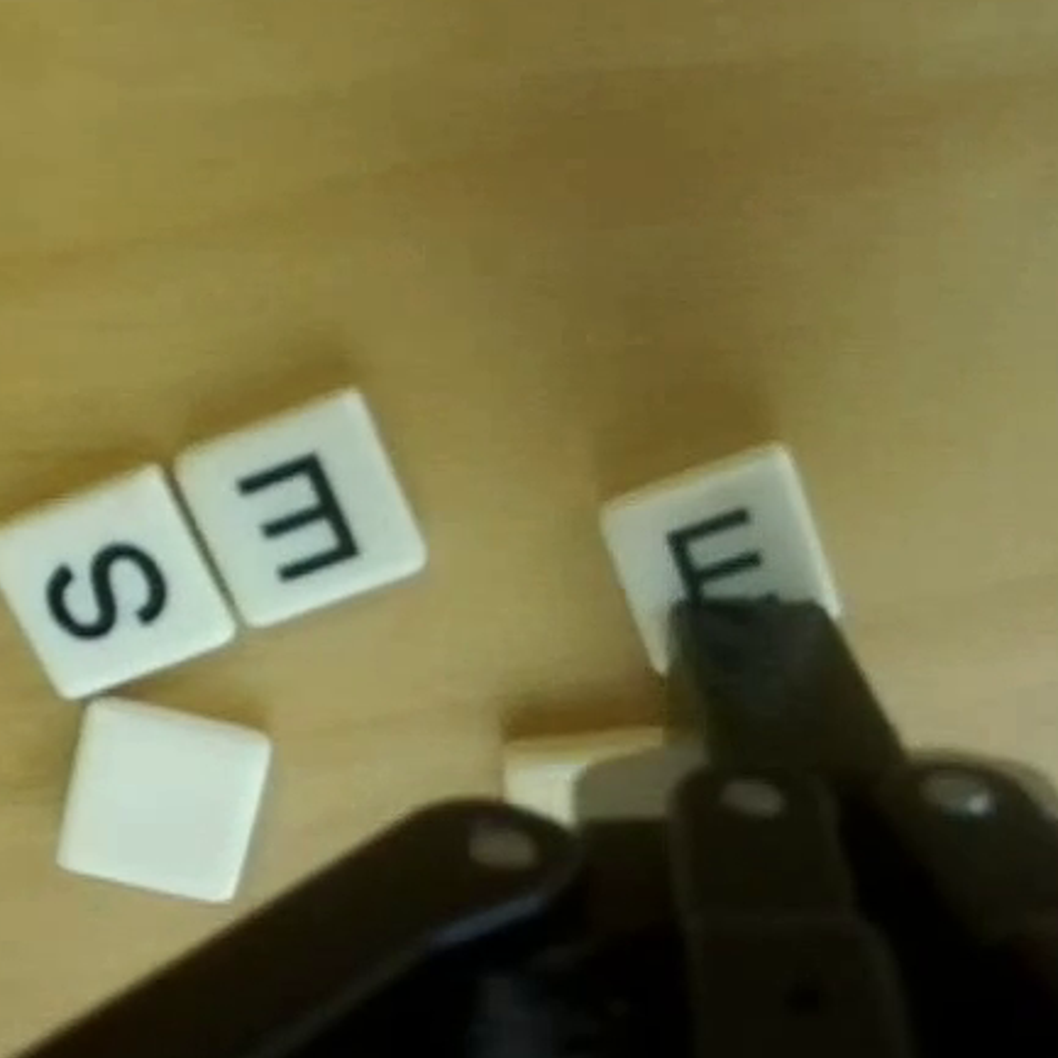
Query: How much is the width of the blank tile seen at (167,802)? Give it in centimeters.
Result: 1.9 centimeters
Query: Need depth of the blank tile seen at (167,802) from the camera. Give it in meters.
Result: 0.179 meters
